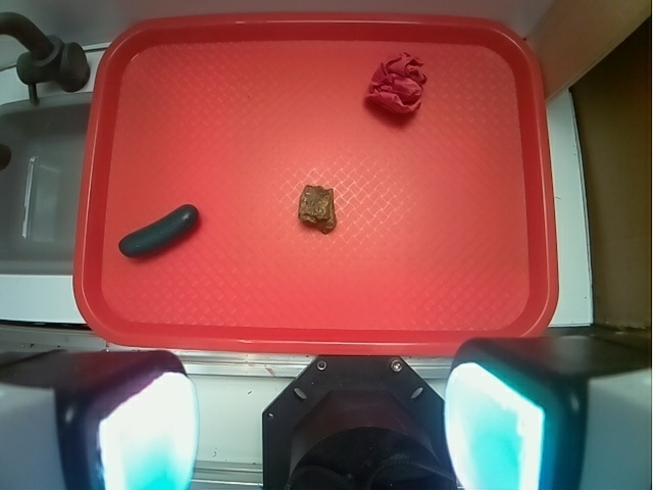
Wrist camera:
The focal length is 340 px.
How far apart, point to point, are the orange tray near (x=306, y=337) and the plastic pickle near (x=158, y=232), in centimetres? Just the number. 15.6
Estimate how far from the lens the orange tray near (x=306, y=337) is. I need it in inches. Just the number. 11.2
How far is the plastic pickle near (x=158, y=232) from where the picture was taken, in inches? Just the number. 11.3
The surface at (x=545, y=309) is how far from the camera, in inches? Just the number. 11.0
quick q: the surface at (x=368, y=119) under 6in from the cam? no
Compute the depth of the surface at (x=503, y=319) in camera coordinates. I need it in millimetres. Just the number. 292
